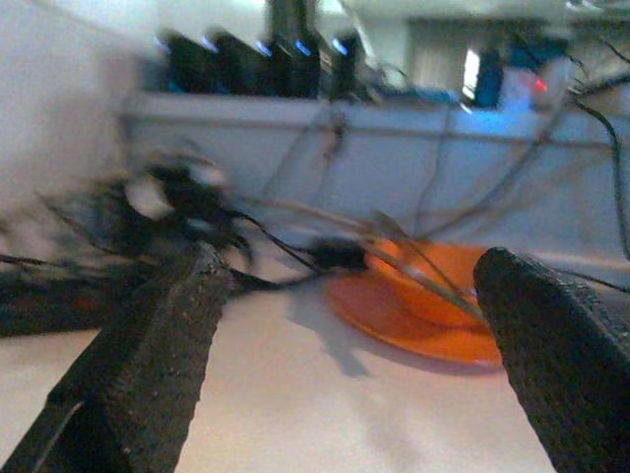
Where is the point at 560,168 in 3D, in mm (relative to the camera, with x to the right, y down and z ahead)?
(323, -96, 528)

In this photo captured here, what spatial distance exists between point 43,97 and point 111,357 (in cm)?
59.8

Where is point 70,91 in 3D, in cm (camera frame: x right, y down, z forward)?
(-35.2, -20.9, 55.3)

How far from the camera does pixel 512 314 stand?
8.3 centimetres

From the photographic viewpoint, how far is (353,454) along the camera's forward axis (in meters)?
0.247

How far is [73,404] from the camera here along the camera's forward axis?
0.054 meters

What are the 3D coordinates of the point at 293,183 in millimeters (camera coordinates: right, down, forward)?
(-40, -86, 616)

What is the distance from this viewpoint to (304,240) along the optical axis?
61.4 centimetres

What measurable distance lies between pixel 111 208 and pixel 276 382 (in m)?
0.371

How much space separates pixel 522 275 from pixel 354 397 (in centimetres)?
24.6

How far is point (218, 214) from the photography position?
1.850 feet

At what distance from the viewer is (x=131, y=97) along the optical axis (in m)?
0.642

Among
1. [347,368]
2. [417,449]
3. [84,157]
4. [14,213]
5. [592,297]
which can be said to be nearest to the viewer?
[592,297]

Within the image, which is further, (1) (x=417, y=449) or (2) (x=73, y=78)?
(2) (x=73, y=78)

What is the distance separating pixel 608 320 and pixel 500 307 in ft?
0.082

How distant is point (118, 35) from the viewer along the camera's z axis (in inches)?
24.86

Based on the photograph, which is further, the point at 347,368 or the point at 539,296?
the point at 347,368

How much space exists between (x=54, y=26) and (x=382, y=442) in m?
0.627

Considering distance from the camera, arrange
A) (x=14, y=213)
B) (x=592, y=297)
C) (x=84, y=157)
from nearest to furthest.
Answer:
(x=592, y=297) → (x=14, y=213) → (x=84, y=157)

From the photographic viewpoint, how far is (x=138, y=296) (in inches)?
2.94

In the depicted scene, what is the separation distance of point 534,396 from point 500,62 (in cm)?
62.6

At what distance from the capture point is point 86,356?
6.1 cm

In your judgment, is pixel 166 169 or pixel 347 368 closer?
pixel 347 368
